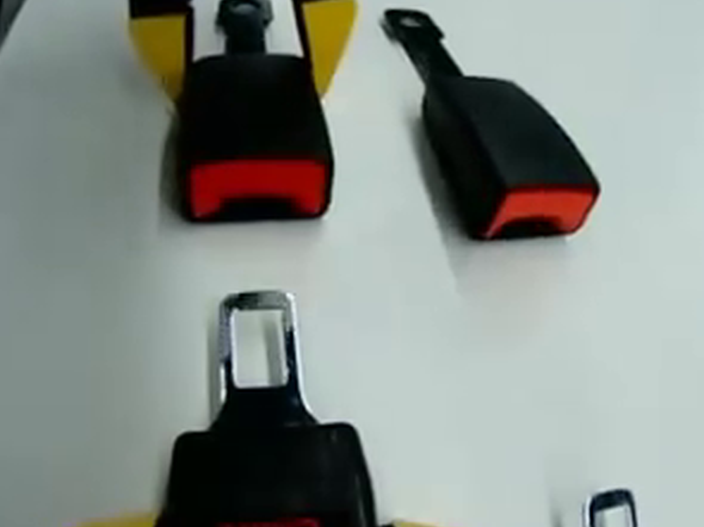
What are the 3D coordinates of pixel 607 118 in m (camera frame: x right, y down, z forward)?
(0.145, -0.082, 0.249)

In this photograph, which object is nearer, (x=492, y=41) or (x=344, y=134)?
(x=344, y=134)

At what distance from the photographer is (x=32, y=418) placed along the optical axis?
0.121 m

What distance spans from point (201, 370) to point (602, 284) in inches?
6.01

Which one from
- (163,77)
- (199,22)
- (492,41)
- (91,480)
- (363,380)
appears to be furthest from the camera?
(492,41)

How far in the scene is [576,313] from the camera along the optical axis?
17.4 centimetres

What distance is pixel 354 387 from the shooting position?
145mm

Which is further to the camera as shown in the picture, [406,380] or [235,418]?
[406,380]

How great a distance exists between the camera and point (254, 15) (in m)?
0.222

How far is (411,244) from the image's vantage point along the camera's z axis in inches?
6.95

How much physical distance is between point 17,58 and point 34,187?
103mm

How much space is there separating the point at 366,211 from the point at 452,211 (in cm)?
3.4

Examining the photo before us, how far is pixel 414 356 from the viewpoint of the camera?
0.154 meters

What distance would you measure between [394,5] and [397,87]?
83mm

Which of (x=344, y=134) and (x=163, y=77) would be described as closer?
(x=163, y=77)

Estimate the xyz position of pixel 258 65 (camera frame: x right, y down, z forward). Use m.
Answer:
(-0.032, -0.073, 0.174)

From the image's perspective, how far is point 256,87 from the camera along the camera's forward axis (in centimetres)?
16.5

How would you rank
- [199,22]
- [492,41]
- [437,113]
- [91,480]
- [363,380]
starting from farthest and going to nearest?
[492,41] > [199,22] > [437,113] > [363,380] > [91,480]

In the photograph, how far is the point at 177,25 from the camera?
0.158 metres

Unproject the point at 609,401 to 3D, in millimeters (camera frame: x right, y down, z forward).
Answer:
(93, 46, 158)

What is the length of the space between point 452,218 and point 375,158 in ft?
0.124

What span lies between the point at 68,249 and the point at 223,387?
7.5 centimetres

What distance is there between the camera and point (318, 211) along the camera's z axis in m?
0.169
